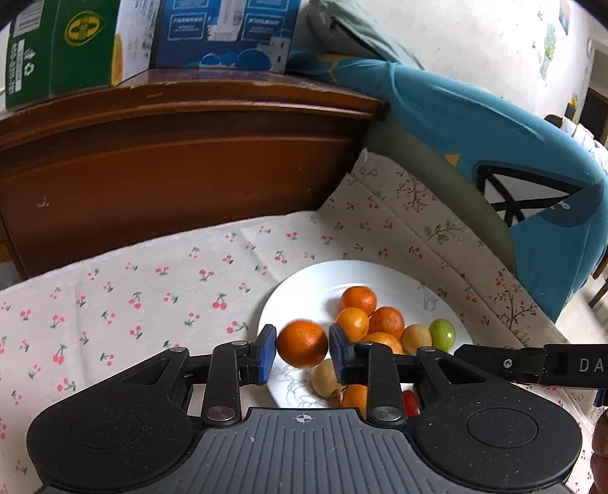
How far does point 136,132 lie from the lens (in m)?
0.20

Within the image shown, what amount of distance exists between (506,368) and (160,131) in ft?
1.05

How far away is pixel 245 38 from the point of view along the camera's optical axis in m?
0.35

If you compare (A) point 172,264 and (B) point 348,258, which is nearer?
(A) point 172,264

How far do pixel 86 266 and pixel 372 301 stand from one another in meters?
0.28

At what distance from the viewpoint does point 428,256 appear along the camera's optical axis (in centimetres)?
29.5

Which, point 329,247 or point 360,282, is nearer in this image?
point 360,282

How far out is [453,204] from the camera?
0.881ft

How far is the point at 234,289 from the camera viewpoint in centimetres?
25.6

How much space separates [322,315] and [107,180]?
0.805ft

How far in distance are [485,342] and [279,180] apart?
11.96 inches

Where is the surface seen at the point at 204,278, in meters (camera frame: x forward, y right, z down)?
(0.256, -0.095, 0.015)

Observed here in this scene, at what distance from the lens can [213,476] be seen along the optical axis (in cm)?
3.9

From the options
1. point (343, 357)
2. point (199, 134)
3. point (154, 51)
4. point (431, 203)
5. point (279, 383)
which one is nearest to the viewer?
point (343, 357)

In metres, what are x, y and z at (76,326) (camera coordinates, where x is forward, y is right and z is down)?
(0.179, -0.194, 0.054)

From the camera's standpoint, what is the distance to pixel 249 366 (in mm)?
104

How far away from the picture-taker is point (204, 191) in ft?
0.95

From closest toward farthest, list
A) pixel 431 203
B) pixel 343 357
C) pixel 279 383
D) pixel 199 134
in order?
pixel 343 357 → pixel 279 383 → pixel 199 134 → pixel 431 203

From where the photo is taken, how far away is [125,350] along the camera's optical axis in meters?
0.18

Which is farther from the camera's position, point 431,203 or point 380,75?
point 380,75

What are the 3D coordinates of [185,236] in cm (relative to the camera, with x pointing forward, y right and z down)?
(28.8, -13.0, -2.9)

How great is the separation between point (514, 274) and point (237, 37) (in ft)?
1.68

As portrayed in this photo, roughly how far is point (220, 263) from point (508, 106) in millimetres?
337
